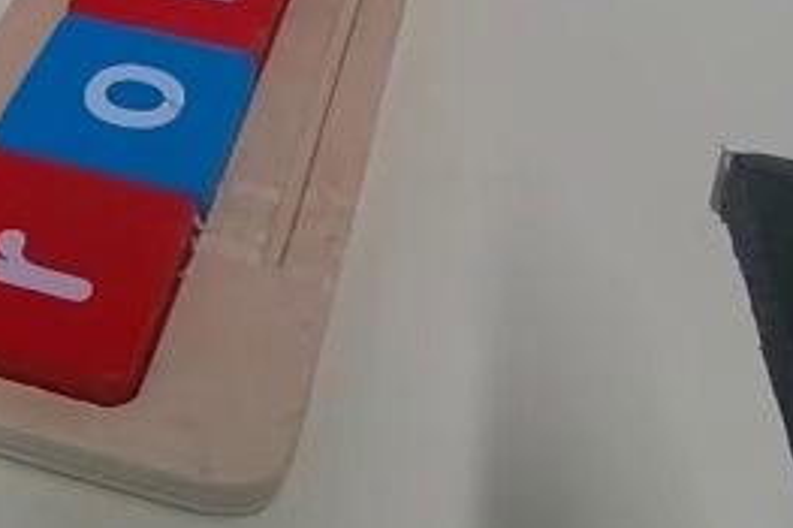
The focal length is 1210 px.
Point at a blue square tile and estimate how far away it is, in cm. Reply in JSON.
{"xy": [146, 107], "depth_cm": 16.8}
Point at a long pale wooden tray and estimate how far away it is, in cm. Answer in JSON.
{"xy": [206, 438], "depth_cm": 13.4}
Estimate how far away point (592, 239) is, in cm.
17.1
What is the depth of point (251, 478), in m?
0.131
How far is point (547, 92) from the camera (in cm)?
19.6
